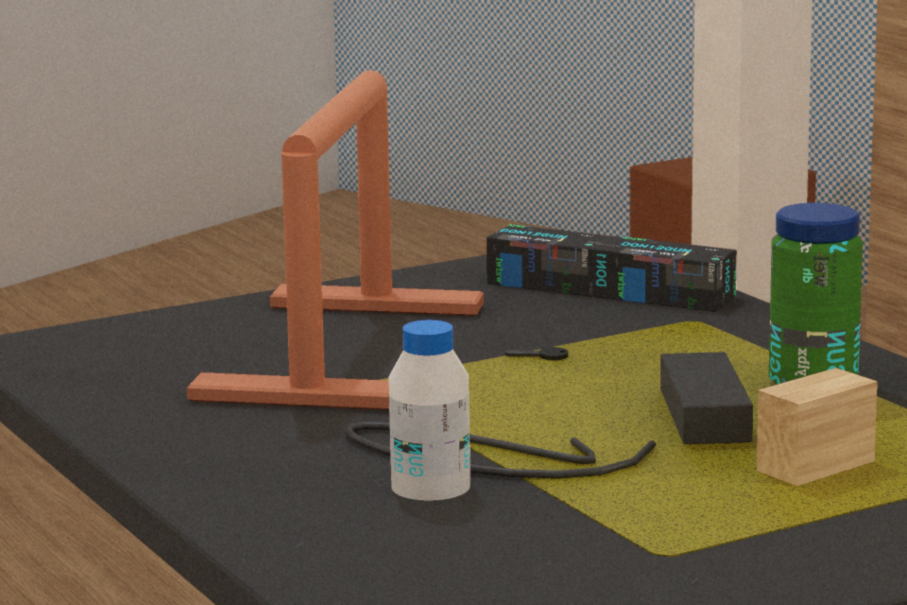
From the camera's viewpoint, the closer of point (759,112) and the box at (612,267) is the box at (612,267).
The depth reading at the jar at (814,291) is 1.6 meters.
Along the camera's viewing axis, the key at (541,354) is 1.7 meters out.
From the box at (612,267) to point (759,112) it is 2.4 meters.
